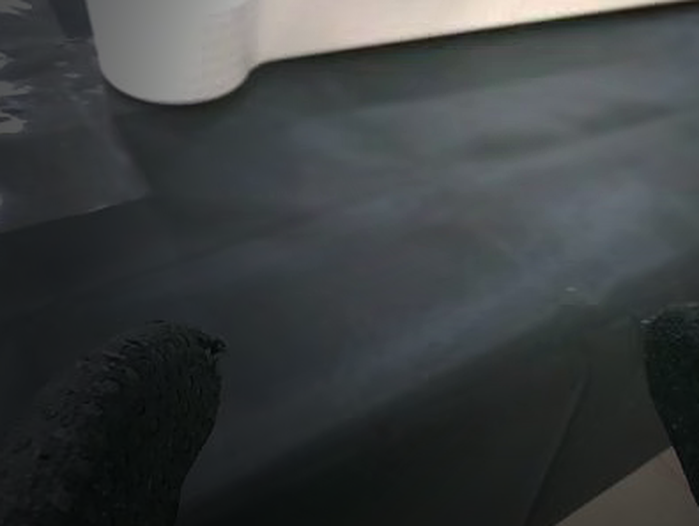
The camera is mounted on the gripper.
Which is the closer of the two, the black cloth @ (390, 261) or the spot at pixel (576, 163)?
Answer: The black cloth @ (390, 261).
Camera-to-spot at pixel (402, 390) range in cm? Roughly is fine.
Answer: 17cm.
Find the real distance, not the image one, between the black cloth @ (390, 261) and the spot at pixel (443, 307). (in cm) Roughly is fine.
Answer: 2cm.
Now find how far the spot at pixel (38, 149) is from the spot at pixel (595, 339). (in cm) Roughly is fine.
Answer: 17cm.
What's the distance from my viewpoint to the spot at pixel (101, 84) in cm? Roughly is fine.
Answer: 24cm.
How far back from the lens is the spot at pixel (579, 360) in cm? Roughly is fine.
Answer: 19cm.
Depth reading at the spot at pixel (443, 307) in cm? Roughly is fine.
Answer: 19cm.
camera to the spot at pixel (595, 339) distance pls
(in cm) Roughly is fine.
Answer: 19cm.
